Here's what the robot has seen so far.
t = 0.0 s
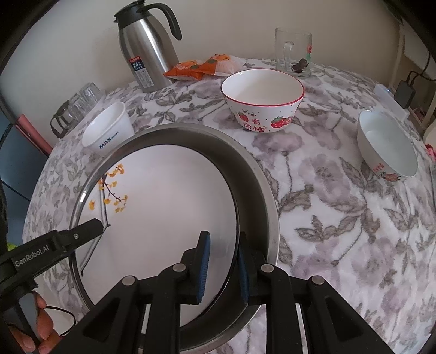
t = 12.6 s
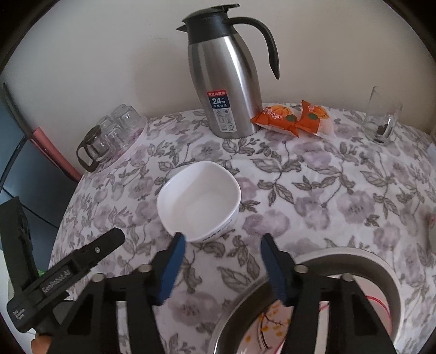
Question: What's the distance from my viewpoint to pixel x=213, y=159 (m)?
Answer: 0.326

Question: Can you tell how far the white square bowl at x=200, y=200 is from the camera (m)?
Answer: 0.282

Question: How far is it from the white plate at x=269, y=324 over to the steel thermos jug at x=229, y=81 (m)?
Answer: 0.347

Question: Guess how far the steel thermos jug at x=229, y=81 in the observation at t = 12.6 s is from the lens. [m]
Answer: 0.242

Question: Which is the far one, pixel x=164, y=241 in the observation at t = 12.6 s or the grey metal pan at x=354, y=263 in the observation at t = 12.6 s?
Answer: pixel x=164, y=241 in the observation at t = 12.6 s

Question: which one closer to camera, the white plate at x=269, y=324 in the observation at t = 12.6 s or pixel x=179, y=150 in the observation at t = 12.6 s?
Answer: white plate at x=269, y=324 in the observation at t = 12.6 s

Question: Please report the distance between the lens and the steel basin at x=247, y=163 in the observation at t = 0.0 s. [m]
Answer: 0.133

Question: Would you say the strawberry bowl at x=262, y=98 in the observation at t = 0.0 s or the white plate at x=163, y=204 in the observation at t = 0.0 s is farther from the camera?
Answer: strawberry bowl

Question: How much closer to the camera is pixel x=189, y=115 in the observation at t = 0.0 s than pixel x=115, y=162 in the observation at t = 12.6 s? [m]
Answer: 0.140

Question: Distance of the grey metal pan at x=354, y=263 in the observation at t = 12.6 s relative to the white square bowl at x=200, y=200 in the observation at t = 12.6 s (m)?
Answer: 0.244

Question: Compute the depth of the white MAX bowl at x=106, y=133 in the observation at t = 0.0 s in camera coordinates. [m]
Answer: 0.219

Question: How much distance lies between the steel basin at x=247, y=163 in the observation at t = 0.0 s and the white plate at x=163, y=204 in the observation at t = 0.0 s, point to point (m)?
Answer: 0.093

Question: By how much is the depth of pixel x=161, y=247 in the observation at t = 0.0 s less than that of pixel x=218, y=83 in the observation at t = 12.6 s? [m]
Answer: 0.093

